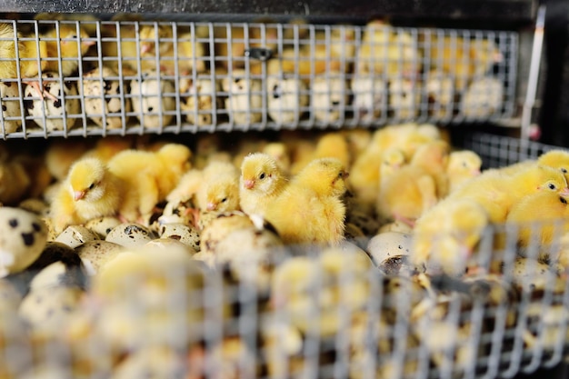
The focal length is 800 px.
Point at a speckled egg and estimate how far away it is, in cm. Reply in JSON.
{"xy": [49, 308], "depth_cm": 33.3}
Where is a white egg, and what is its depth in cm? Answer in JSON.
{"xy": [105, 98], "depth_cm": 47.4}
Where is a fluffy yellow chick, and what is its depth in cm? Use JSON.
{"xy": [312, 204], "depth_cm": 41.0}
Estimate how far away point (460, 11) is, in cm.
52.5
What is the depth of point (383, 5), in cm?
50.3
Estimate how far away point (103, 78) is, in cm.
46.1
